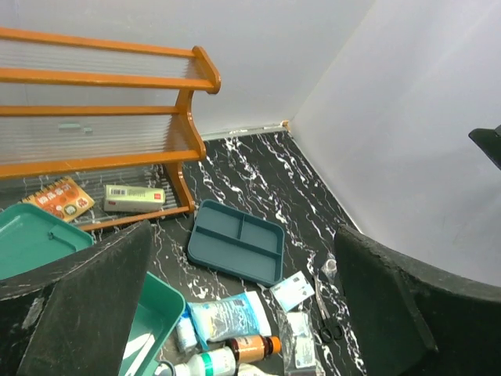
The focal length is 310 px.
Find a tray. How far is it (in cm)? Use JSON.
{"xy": [240, 244], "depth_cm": 69.8}
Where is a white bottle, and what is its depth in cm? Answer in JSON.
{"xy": [218, 362], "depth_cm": 50.1}
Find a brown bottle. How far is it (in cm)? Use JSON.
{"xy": [249, 348], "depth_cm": 53.4}
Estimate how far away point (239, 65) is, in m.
0.761
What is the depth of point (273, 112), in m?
1.004
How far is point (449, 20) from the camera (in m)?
0.689
